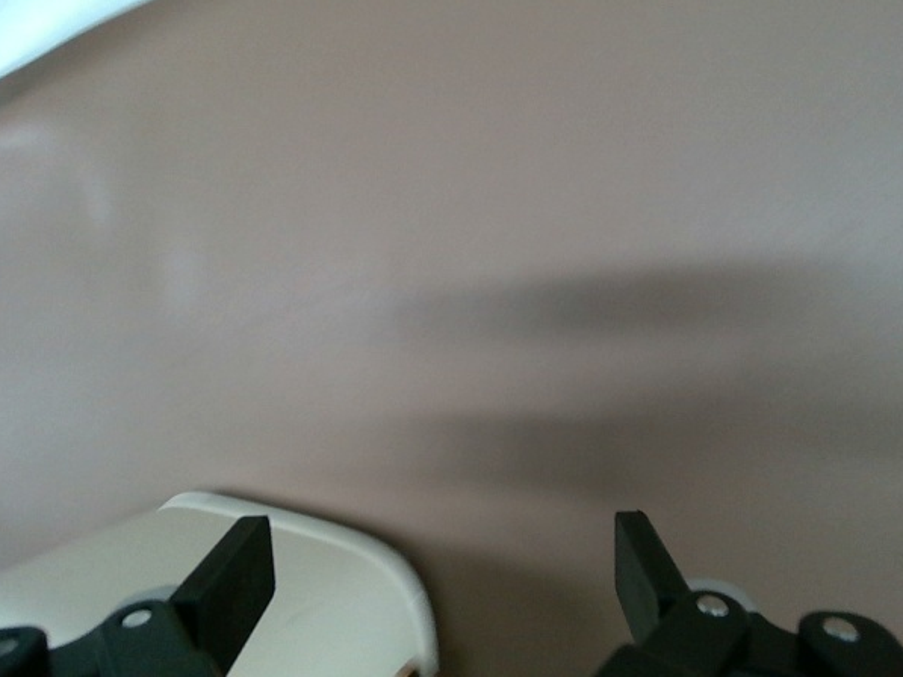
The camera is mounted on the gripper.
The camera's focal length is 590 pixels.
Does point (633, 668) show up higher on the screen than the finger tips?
No.
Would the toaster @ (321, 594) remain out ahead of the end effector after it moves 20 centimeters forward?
no
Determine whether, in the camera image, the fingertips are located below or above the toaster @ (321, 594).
In the camera image, the fingertips are above the toaster @ (321, 594).
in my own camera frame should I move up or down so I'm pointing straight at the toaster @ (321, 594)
That's a move down.
